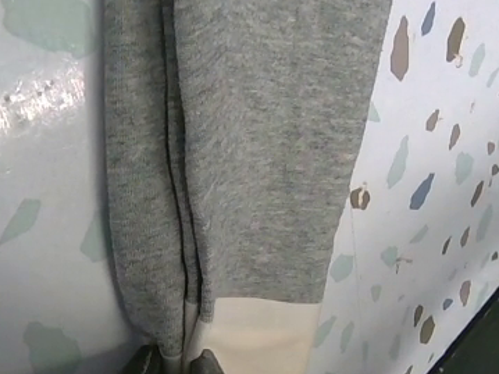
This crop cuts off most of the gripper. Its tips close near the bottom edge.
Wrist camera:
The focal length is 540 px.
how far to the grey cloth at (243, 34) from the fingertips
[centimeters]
approx. 8.3 cm
